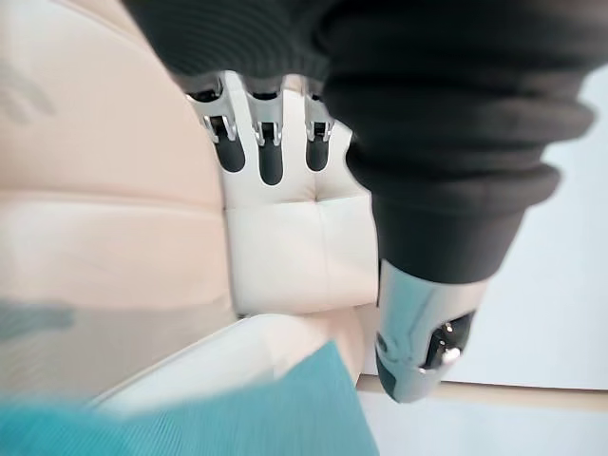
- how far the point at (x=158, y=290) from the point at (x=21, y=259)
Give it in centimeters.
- About 14.4 centimeters, straight-line.
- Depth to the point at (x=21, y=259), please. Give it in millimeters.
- It's about 225 millimeters away.
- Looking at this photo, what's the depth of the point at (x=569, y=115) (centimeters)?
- It's 5.1 centimeters away.
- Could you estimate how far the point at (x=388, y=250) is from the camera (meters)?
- That's 0.071 meters.
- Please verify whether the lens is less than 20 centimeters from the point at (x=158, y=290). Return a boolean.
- False
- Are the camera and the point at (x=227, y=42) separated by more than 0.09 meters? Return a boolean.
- False
